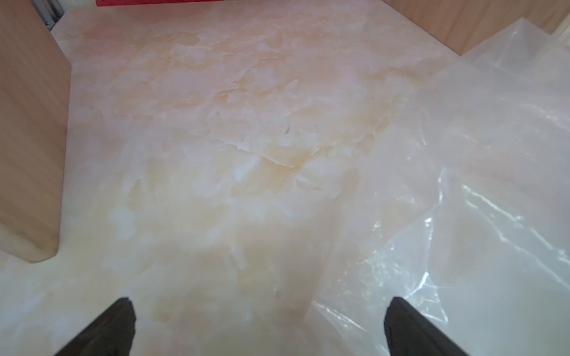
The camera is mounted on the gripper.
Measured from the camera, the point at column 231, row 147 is 20 cm away.
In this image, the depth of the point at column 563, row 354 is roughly 15 cm.
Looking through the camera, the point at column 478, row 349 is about 14 cm away.
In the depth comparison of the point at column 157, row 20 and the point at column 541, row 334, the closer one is the point at column 541, row 334.
